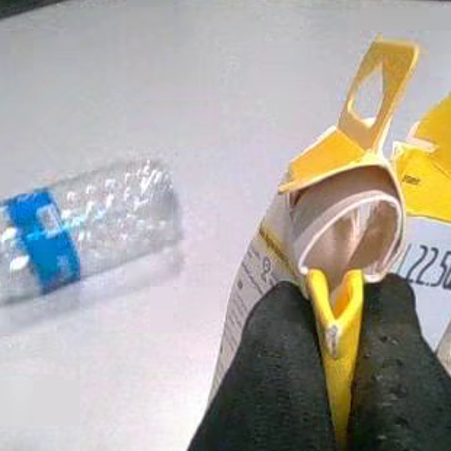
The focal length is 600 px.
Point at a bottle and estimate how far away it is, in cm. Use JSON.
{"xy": [41, 240], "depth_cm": 30.7}
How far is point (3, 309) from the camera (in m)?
0.316
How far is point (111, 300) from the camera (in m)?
0.313
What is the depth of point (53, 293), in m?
0.323
